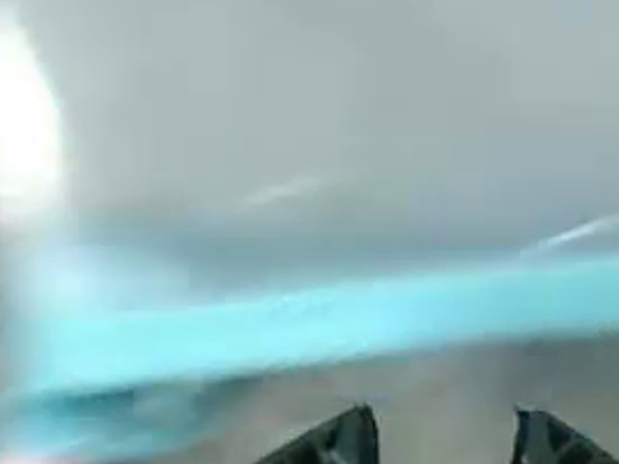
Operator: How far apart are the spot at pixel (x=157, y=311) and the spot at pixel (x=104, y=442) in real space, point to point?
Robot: 22 mm
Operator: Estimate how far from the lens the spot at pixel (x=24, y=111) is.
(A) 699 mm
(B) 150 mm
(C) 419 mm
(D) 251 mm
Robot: B
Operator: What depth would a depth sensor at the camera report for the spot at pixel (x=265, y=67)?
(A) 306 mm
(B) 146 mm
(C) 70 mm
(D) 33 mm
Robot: B
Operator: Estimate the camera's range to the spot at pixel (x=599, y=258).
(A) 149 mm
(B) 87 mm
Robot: A
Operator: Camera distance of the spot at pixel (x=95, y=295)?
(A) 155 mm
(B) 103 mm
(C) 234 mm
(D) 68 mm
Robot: A
